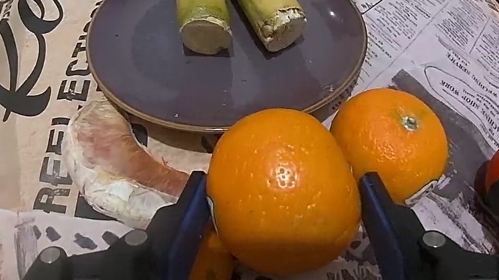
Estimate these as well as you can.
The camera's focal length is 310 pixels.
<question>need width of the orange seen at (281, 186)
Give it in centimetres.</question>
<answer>4.9 cm</answer>
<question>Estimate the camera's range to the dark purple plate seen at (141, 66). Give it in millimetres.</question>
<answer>180 mm</answer>
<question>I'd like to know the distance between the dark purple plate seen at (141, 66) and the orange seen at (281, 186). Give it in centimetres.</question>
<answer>13.3 cm</answer>
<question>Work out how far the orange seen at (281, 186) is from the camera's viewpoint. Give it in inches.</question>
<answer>3.7 in</answer>
